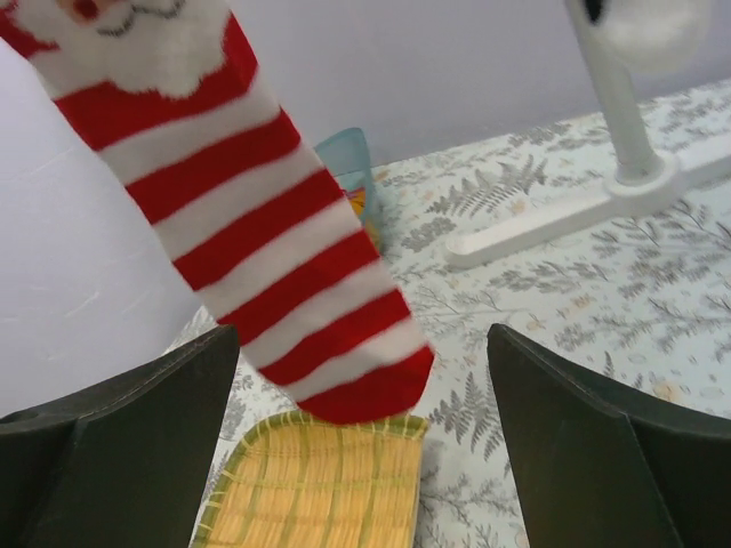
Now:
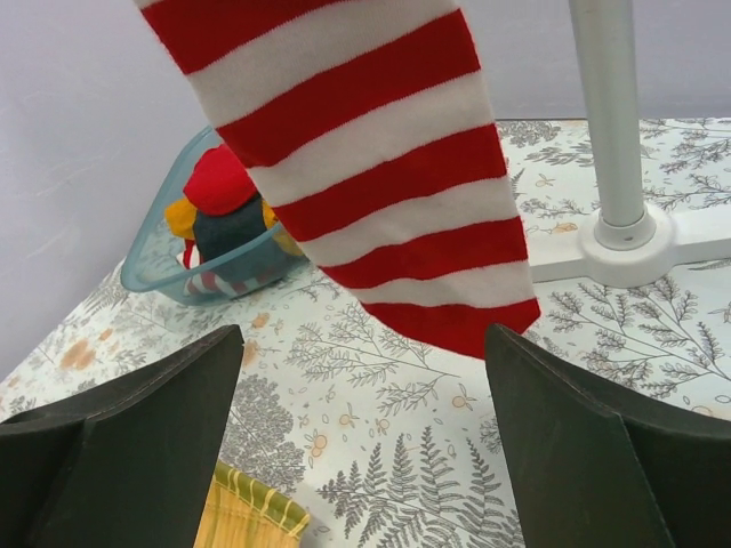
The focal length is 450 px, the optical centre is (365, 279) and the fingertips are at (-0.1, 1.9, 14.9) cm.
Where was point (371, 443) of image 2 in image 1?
[464, 374]
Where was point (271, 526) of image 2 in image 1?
[395, 439]
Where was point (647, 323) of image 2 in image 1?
[674, 233]
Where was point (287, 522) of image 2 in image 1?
[408, 431]
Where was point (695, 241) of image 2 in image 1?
[697, 165]
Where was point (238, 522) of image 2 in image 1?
[363, 448]
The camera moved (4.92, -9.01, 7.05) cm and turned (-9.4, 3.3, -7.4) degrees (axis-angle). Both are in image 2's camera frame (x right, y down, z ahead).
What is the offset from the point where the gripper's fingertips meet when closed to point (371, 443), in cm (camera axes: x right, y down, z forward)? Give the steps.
Same point in image 1: (464, 374)
Lens distortion: small
With the camera's turn undone = (464, 374) rotated by (9.4, -3.3, 7.4) degrees = (427, 308)
Disparity in y = 308 - 443 = -135 px
Pixels from centre = 308 - 279 = 29 px
Depth = (focal length * move down - pixels from centre * move ahead) / disparity = (450 * (-9.01) - 29 * 7.05) / (-135) = (-4054.5 - 204.45) / (-135) = -4258.95 / (-135) = 31.5 cm
Right of the camera = (x - centre x) * depth / focal length = (371 - 365) * 31.5 / 450 = 0.4 cm
Down from the camera = (y - centre y) * depth / focal length = (443 - 279) * 31.5 / 450 = 11.5 cm
From the fingertips = (right, down, depth) - fingertips = (0.4, 11.5, 31.5) - (-0.1, 1.9, 14.9) = (0.5, 9.6, 16.6) cm
Is that point where the fingertips would close? no
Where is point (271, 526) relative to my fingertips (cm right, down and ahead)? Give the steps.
Same point in image 1: (395, 439)
Lens distortion: small
With the camera's turn undone = (395, 439) rotated by (9.4, -3.3, 7.4) degrees = (353, 361)
Disparity in y = 361 - 526 = -165 px
Pixels from centre = 361 - 279 = 82 px
Depth = (focal length * move down - pixels from centre * move ahead) / disparity = (450 * (-9.01) - 82 * 7.05) / (-165) = (-4054.5 - 578.1) / (-165) = -4632.6 / (-165) = 28.1 cm
Right of the camera: about -6.0 cm
Down from the camera: about 15.7 cm
From the fingertips = (right, down, depth) - fingertips = (-6.0, 15.7, 28.1) - (-0.1, 1.9, 14.9) = (-5.9, 13.8, 13.2) cm
Is that point where the fingertips would close? no
